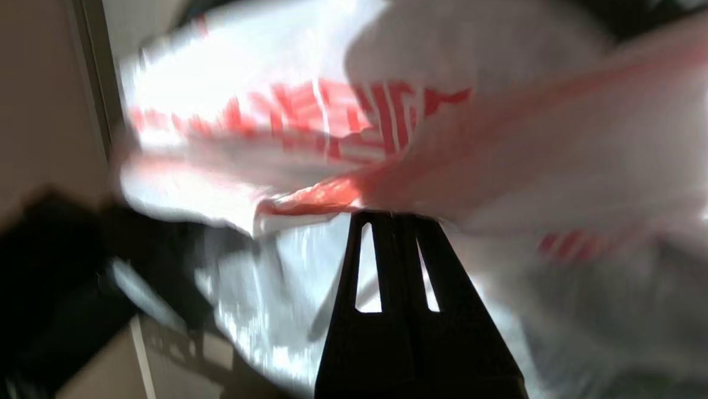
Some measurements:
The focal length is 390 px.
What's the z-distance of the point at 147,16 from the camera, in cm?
Estimated at 49.4 cm.
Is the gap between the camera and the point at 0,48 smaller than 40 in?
Yes.
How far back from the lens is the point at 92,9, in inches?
Its depth is about 19.9 in.
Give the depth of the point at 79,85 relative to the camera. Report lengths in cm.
Somewhere near 52.0 cm.
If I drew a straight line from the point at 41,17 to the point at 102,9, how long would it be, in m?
Looks like 0.075 m.
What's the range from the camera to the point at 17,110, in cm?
About 46.3 cm.
